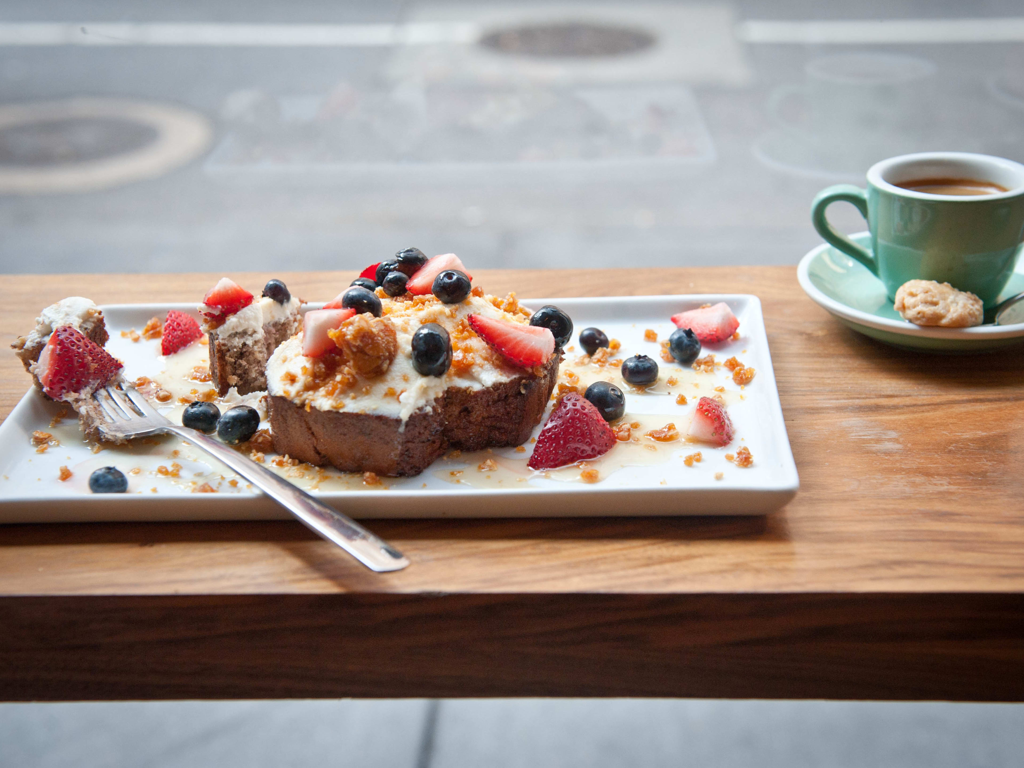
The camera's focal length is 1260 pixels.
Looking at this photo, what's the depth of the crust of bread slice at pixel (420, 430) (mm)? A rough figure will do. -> 477
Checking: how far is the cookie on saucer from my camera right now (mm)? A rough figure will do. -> 550
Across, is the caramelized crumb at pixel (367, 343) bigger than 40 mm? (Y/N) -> N.
